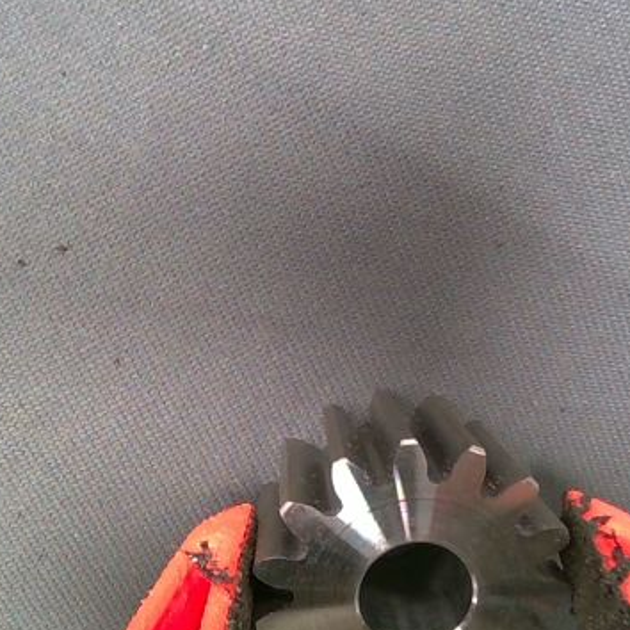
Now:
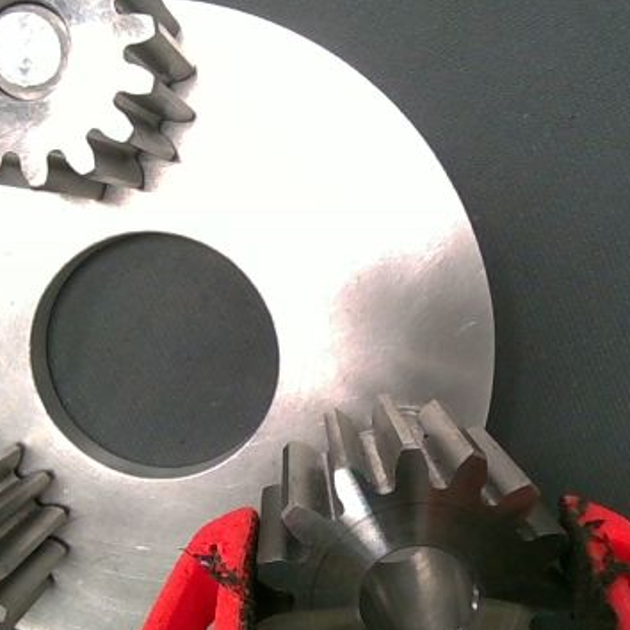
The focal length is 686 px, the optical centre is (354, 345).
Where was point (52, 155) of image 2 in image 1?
out of view
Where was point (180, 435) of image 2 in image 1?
out of view
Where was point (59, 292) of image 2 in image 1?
out of view
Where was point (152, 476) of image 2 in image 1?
out of view
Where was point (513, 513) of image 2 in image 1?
on the gripper
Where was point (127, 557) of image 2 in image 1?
out of view
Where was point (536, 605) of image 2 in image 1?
on the gripper
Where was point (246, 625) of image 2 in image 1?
on the gripper
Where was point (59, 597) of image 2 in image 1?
out of view
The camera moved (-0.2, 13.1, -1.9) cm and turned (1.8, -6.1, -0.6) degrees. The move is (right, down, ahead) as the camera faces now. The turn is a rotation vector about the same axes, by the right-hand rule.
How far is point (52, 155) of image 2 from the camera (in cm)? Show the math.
In image 1: out of view, so can't triangulate
Depth: about 11.2 cm
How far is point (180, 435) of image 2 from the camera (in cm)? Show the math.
In image 1: out of view, so can't triangulate
Depth: about 14.9 cm
